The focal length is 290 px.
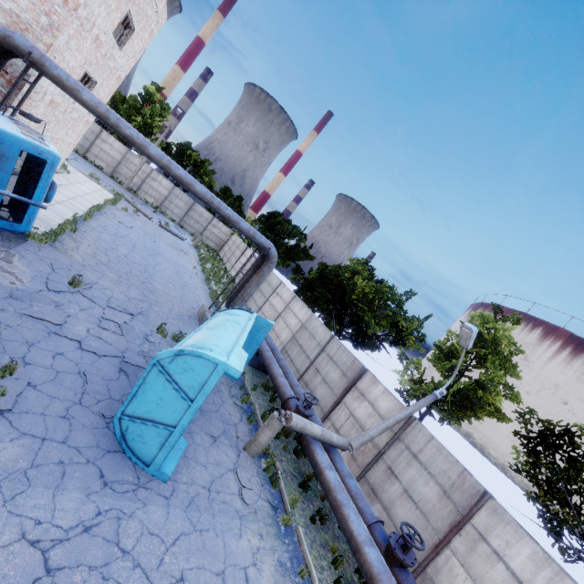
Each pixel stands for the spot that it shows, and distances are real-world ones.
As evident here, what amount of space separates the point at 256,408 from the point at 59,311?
706 cm

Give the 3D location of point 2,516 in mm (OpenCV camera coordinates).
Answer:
(-3938, 3057, 3969)

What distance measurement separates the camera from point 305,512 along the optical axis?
8.23 meters

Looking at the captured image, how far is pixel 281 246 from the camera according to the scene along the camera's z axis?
32.7 m

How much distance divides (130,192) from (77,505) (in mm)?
35802

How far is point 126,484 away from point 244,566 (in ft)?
9.17

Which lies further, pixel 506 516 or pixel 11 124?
pixel 11 124

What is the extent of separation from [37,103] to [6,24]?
9.02 feet

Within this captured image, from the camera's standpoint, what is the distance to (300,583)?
20.5 feet

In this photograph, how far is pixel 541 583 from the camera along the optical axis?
21.6 feet

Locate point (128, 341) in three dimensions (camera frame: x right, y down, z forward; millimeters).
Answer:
(-5189, 1575, 9250)

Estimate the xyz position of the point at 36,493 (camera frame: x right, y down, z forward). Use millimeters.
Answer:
(-3886, 3055, 4434)

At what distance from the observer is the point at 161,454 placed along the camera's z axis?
19.4ft

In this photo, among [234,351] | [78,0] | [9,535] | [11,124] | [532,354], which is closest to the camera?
[9,535]

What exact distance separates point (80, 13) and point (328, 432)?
17.5 meters

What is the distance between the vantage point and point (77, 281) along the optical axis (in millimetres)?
9664

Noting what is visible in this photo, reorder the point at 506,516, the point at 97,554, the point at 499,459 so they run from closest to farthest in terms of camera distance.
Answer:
the point at 97,554 → the point at 506,516 → the point at 499,459

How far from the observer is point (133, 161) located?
109 ft

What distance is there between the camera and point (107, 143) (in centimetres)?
3194

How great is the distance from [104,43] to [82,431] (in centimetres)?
1748

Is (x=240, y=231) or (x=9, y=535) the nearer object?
(x=9, y=535)

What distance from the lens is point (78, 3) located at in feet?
34.5

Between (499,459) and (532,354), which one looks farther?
(532,354)
